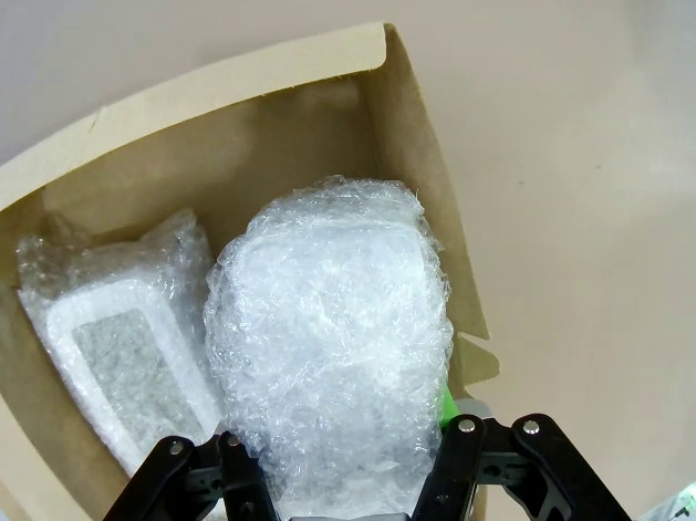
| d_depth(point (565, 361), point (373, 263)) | 0.144 m. |
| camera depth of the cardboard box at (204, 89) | 0.093 m. |
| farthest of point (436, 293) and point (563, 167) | Point (563, 167). |
